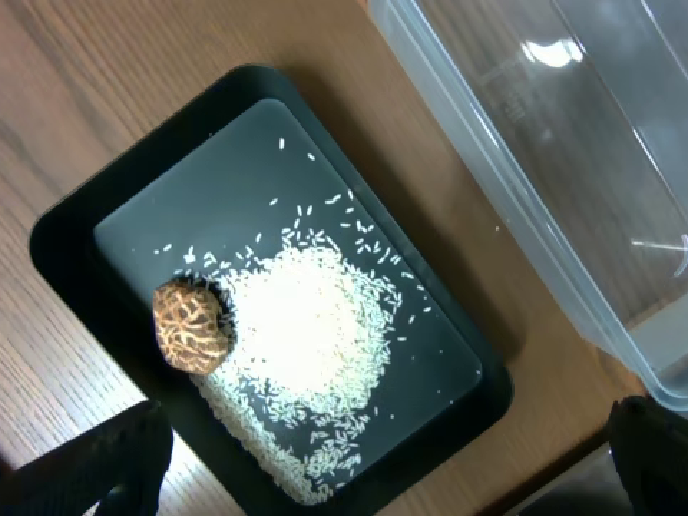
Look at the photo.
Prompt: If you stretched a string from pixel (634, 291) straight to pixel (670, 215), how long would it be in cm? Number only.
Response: 6.1

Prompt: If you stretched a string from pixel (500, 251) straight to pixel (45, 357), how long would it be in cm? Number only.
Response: 32.4

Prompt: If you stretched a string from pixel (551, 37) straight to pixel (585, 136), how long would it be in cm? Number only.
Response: 7.3

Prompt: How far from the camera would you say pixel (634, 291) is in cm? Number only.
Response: 31.9

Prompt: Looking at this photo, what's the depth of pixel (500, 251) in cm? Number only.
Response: 32.3

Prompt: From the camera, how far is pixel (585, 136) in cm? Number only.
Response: 31.3

